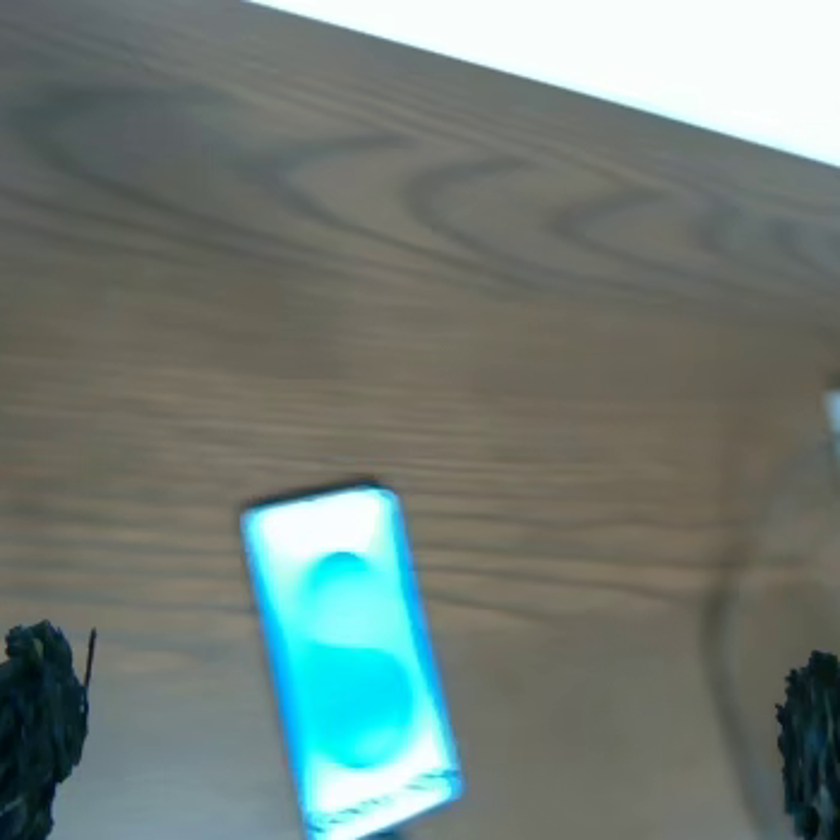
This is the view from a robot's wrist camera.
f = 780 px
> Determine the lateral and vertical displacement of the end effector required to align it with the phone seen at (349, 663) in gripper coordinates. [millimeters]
Shift 41 millimeters to the left and 188 millimeters down.
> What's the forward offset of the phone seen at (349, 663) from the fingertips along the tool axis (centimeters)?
20.9 centimeters more.
